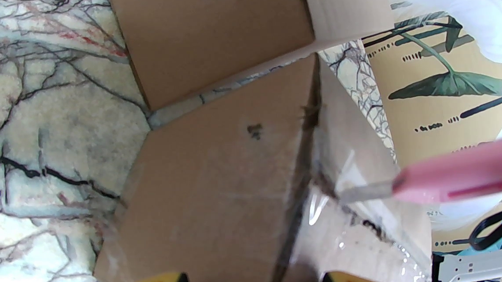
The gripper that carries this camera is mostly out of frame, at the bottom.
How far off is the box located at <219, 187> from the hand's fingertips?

4.2 centimeters

